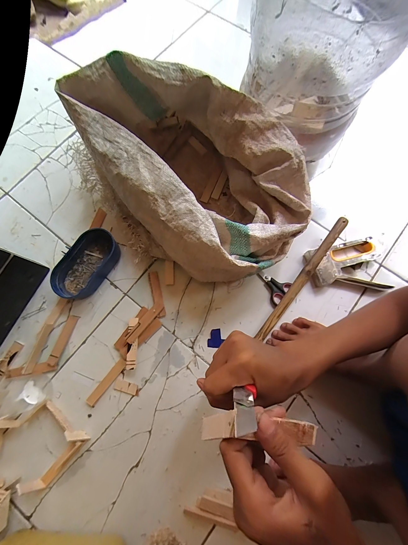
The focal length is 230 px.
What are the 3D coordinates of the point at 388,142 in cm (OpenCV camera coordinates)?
(79.0, -55.5, 96.5)

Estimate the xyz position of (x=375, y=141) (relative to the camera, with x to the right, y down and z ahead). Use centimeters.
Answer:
(72.7, -55.5, 95.2)

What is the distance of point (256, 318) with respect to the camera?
47.4 centimetres

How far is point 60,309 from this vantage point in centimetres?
46.9

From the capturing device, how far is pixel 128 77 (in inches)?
14.85

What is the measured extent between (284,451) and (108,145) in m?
0.483

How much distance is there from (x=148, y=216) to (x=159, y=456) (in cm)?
44.4

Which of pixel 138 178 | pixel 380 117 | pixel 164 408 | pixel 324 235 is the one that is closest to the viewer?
pixel 138 178

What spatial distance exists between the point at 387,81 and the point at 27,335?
1.192 m

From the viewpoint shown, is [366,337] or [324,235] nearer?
[366,337]

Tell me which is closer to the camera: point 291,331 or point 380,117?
point 291,331

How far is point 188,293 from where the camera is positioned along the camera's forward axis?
489 mm

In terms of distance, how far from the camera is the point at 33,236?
52.0 cm

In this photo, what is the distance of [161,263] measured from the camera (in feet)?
1.637

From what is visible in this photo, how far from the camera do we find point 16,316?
466 millimetres

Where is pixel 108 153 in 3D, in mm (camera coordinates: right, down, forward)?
(-167, -208, 394)

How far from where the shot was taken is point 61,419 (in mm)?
426

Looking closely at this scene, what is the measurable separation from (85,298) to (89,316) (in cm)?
4.0

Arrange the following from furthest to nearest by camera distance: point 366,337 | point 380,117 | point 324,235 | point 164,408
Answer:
point 380,117 → point 324,235 → point 164,408 → point 366,337

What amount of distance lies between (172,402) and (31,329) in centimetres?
33.0

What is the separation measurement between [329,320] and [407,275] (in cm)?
20.4

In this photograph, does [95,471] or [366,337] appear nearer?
[366,337]

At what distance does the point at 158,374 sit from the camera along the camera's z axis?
1.487ft
